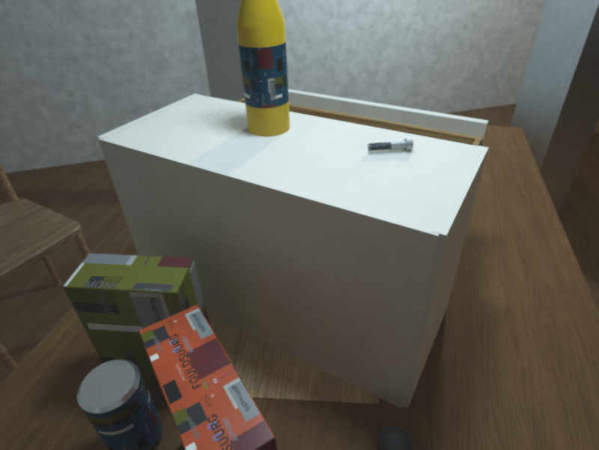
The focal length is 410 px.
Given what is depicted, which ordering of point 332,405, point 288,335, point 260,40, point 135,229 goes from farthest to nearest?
point 135,229, point 288,335, point 332,405, point 260,40

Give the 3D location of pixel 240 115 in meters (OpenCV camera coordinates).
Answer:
(-0.090, -0.167, 0.626)

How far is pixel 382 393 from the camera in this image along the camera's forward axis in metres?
0.546

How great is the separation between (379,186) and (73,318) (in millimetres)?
565

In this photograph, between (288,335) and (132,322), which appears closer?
(132,322)

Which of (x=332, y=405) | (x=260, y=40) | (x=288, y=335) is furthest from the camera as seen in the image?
(x=288, y=335)

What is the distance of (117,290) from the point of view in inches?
18.65

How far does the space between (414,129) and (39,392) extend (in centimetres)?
68.6

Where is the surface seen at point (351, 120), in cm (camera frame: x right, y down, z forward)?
(9.1, -18.2, 71.3)

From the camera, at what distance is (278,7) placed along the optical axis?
1.599ft

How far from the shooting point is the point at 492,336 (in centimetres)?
63.0

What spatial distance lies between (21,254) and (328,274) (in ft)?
4.205

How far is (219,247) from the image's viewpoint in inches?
22.11

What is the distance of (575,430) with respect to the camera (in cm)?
51.1

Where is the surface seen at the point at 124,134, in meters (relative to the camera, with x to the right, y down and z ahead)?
(-0.250, -0.129, 0.583)

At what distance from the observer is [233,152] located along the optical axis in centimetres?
52.4

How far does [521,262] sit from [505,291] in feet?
0.310

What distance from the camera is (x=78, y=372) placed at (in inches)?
23.77

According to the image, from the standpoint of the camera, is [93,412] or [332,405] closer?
[93,412]

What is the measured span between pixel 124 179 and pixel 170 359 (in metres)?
0.329

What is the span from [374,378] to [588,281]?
67.32 inches

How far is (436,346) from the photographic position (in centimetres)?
61.9
